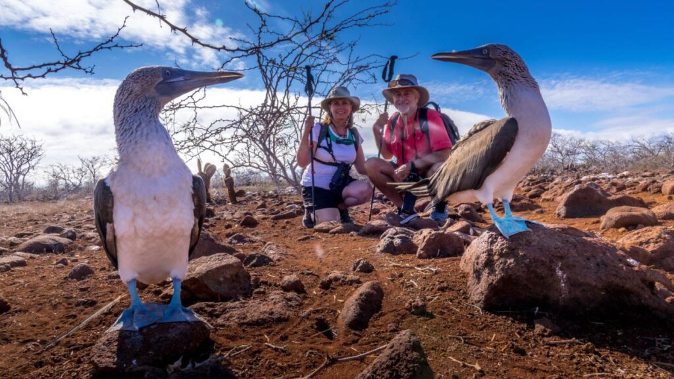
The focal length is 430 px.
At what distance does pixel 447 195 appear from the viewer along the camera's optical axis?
11.6 ft

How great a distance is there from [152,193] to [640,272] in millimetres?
2921

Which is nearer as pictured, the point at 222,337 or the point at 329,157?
the point at 222,337

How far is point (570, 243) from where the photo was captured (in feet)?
8.70

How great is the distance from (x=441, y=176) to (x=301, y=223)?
3.61 metres

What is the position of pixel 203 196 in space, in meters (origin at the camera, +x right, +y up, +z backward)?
(-0.87, -0.05, -2.79)

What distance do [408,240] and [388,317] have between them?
4.99 feet

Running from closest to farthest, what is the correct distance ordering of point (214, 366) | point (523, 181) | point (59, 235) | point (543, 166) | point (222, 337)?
point (214, 366), point (222, 337), point (59, 235), point (523, 181), point (543, 166)

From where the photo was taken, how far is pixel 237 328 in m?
2.52

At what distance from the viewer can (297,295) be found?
9.80 ft

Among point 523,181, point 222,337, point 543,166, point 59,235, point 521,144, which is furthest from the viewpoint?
point 543,166

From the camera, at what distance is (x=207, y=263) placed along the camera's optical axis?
309cm

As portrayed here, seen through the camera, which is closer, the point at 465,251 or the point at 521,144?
the point at 521,144

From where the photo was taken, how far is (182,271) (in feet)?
8.99

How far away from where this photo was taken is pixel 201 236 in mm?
4148

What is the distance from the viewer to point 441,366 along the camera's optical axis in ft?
6.74

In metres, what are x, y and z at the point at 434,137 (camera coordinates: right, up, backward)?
(1.32, 0.71, -5.80)

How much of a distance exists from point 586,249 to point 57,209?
15572 millimetres

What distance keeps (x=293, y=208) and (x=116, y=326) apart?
5.79 metres

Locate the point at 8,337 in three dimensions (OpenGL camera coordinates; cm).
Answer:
(-199, -90, -260)

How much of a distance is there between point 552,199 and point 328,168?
4.90 metres

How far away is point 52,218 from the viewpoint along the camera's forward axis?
10.6 meters

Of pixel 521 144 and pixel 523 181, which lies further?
pixel 523 181
